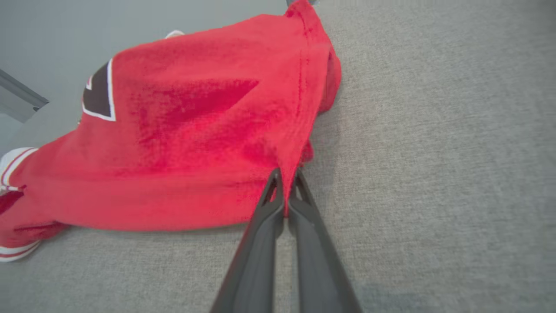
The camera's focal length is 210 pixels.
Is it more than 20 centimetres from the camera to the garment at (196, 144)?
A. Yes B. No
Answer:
B
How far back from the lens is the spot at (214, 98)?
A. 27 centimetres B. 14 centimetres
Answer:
B
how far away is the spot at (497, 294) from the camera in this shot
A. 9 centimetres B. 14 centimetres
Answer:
A
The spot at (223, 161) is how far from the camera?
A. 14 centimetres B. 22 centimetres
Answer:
A
